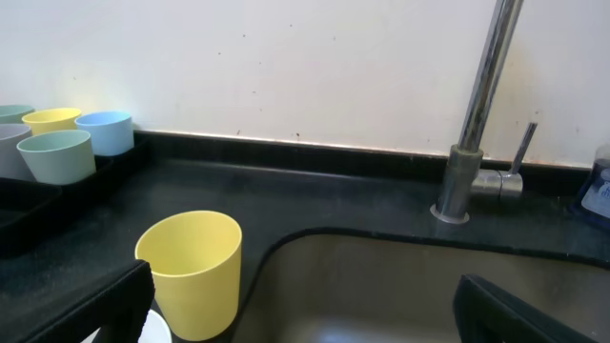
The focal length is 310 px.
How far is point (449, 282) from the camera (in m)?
0.341
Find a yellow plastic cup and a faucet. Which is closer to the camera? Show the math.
Yellow plastic cup: pixel (189, 247), depth ≈ 26.9 cm
Faucet: pixel (469, 180), depth ≈ 37.0 cm
Depths: 26.9 < 37.0
Answer: yellow plastic cup
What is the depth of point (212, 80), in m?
0.483
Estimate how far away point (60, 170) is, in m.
0.379
